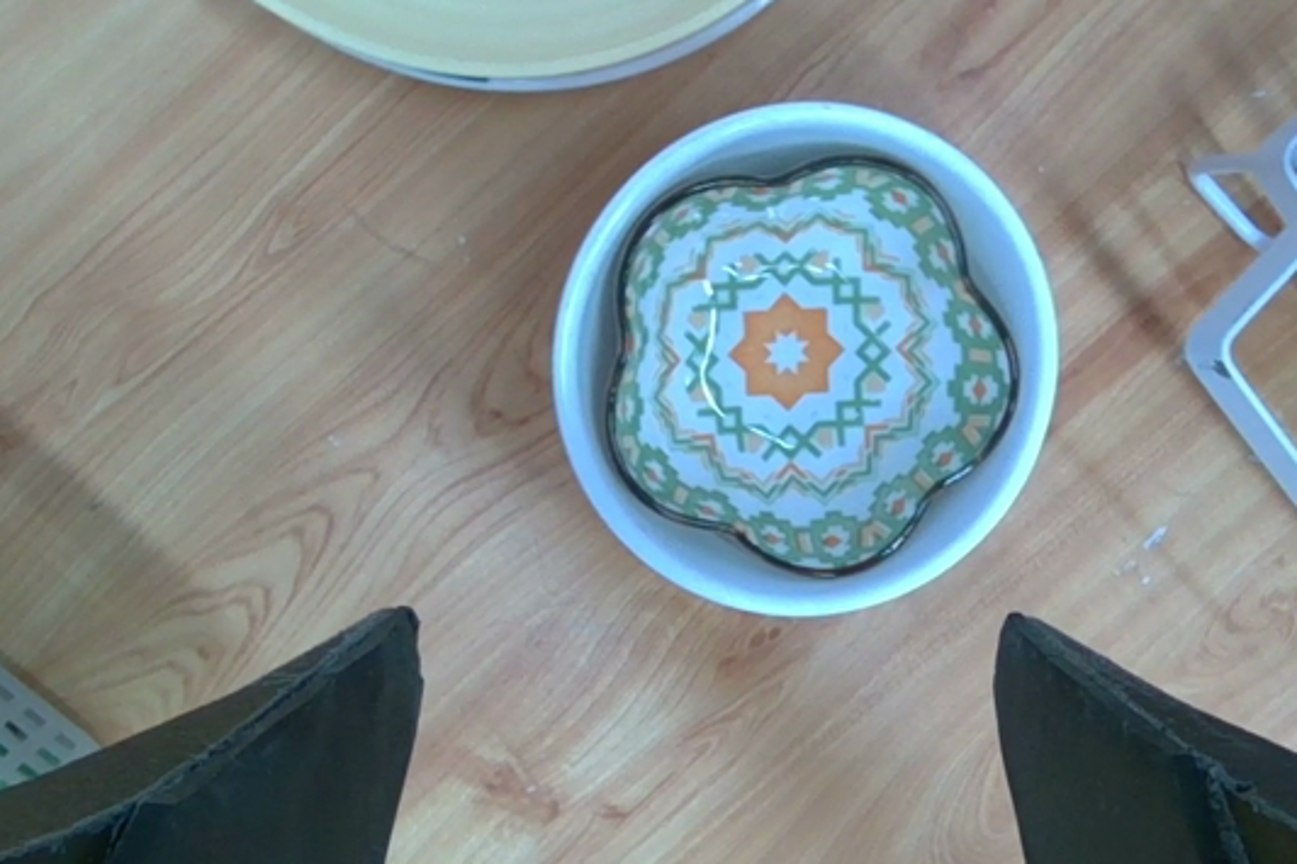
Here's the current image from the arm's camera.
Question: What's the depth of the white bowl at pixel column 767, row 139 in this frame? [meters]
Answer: 0.23 meters.

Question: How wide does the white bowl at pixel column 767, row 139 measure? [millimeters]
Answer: 117 millimeters or so.

